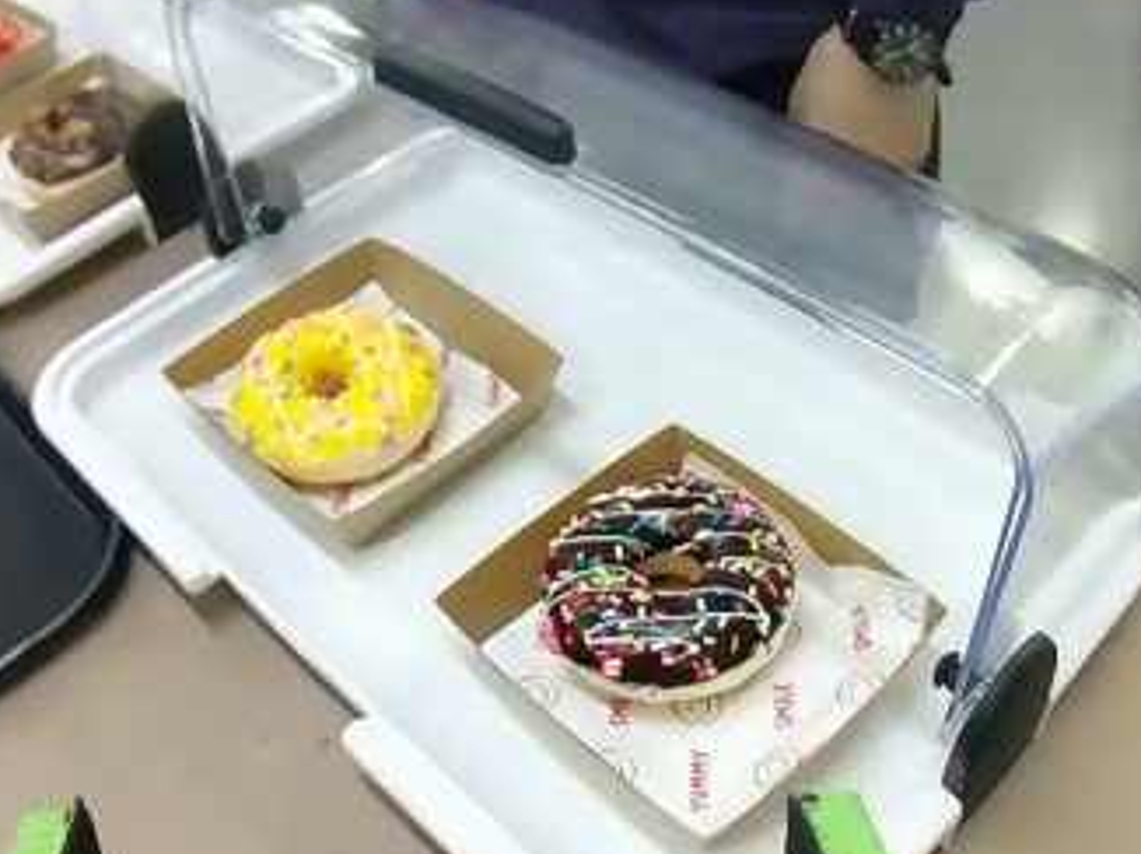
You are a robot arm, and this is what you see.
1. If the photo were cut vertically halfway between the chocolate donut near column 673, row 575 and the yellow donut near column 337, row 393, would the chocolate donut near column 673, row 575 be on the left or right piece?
right
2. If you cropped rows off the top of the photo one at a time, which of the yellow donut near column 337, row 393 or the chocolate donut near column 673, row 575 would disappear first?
the yellow donut
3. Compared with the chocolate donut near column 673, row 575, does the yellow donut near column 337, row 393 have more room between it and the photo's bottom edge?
yes
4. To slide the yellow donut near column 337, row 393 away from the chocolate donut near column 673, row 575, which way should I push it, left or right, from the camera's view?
left
